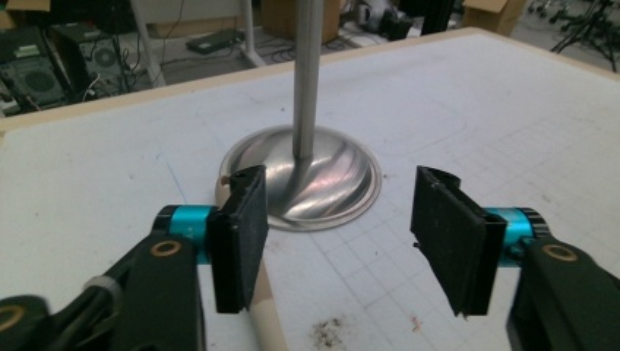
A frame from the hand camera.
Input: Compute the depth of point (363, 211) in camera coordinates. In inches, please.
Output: About 10.3 inches from the camera.
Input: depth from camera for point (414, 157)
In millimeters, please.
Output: Its depth is about 323 millimeters.
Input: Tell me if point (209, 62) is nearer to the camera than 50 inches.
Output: No
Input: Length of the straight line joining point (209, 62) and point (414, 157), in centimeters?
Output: Straight line: 200.1 centimeters.
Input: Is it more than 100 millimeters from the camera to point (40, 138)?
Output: Yes
